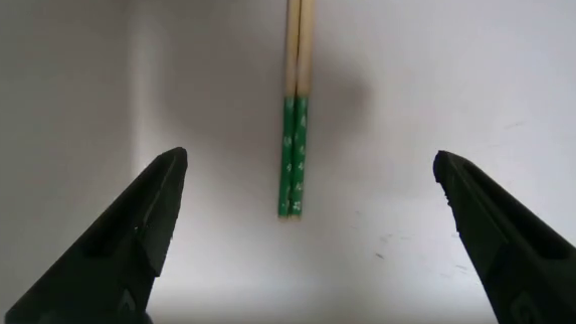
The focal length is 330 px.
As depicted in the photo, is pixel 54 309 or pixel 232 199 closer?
pixel 54 309

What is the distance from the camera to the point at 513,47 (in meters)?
0.20

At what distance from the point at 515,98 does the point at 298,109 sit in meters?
0.14

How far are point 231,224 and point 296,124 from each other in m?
0.08

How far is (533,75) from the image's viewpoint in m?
0.21

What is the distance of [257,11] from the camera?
20.1 cm

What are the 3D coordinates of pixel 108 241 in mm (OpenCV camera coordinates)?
(-43, 19, 78)

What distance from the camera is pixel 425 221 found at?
0.699ft

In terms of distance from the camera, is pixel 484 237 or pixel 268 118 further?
pixel 268 118

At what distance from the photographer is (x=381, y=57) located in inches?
8.12

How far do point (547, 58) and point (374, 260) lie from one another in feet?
0.55

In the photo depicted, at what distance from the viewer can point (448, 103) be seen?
0.21m

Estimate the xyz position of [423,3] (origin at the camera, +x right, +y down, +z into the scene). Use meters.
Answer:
(0.082, -0.095, 0.198)

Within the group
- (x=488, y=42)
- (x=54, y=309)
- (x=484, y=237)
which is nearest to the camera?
(x=54, y=309)

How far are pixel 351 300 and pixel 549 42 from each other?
8.12 inches

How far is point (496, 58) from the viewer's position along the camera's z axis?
206mm

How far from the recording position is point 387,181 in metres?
0.21

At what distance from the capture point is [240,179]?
21.3cm

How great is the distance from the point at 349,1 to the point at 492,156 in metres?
0.13

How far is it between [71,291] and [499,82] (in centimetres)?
24.0

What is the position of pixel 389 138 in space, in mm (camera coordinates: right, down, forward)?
(65, -15, 212)

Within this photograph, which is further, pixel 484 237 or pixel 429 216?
pixel 429 216

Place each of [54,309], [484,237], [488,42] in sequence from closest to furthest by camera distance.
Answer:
1. [54,309]
2. [484,237]
3. [488,42]
